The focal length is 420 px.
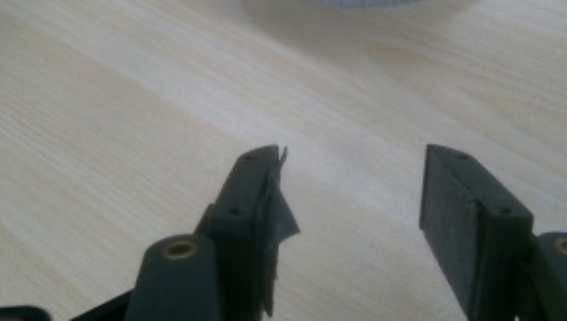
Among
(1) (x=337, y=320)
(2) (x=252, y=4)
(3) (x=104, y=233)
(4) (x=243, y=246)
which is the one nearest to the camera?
(4) (x=243, y=246)

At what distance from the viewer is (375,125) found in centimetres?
16.2

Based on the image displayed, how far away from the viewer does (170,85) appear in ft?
0.625

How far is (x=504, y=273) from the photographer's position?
7.1 centimetres

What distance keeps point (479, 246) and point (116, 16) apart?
0.205 m

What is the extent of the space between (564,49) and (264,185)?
0.479 feet

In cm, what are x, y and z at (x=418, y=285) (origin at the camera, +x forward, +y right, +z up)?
(13.7, 4.5, -4.2)

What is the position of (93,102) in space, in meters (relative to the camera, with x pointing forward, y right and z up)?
(0.196, -0.086, 0.026)

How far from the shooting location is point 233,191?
8.4 centimetres

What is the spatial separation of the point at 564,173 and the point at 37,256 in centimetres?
20.1

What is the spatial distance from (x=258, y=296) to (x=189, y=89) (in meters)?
0.130

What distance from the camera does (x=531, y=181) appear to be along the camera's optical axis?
0.466ft

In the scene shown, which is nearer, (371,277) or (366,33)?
(371,277)

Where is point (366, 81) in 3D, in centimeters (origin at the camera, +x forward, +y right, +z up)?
(17.1, 3.5, 3.3)

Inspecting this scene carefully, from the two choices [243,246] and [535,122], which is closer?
[243,246]

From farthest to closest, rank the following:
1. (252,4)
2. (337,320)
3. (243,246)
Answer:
1. (252,4)
2. (337,320)
3. (243,246)

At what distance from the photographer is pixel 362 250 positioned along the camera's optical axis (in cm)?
14.5

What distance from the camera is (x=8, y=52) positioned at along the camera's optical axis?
22.0cm

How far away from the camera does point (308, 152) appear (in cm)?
16.4

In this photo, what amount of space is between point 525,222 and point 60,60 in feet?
0.705

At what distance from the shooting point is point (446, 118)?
0.157 metres

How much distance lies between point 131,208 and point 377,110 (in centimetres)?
10.5

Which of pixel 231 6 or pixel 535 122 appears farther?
pixel 231 6
